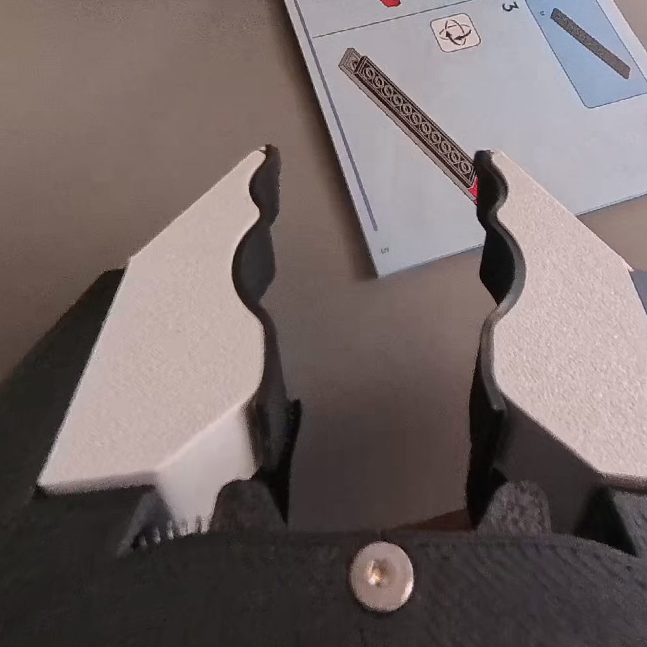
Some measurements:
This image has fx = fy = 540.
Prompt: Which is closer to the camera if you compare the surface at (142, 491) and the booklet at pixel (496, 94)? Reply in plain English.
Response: Comparing the surface at (142, 491) and the booklet at pixel (496, 94), the smaller distance from the camera belongs to the surface at (142, 491).

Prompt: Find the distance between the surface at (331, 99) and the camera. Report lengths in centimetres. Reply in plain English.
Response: From the viewpoint of this photo, the surface at (331, 99) is 18.2 centimetres away.

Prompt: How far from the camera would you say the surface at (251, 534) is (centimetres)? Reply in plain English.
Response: In this image, the depth of the surface at (251, 534) is roughly 6.3 centimetres.

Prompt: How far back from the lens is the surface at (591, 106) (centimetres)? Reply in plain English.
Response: The range from the camera to the surface at (591, 106) is 17.4 centimetres.

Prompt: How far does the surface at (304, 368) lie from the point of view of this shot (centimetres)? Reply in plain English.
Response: The range from the camera to the surface at (304, 368) is 16.8 centimetres.

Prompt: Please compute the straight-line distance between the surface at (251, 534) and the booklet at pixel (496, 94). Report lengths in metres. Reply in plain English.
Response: Measured point to point, the surface at (251, 534) and the booklet at pixel (496, 94) are 0.171 metres apart.

